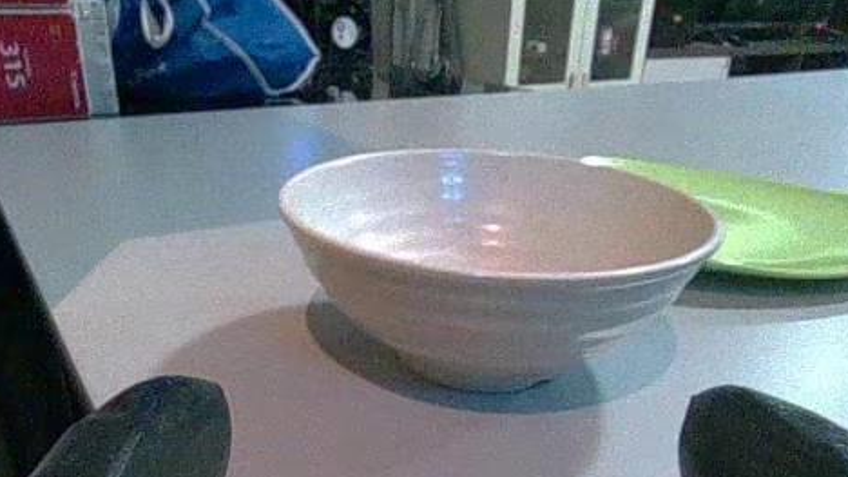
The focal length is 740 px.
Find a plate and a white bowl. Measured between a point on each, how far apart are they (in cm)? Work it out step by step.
Plate: at (787, 231), depth ≈ 47.0 cm
White bowl: at (437, 276), depth ≈ 21.4 cm
Offset in the image plane ≈ 24.2 cm
Depth offset = 47.0 - 21.4 = 25.6 cm
Distance = sqrt(offset in the image plane^2 + depth offset^2) = sqrt(24.2^2 + 25.6^2) = 35.2 cm
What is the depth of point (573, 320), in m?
0.23
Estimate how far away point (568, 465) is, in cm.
24.6
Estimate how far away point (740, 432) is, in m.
0.09
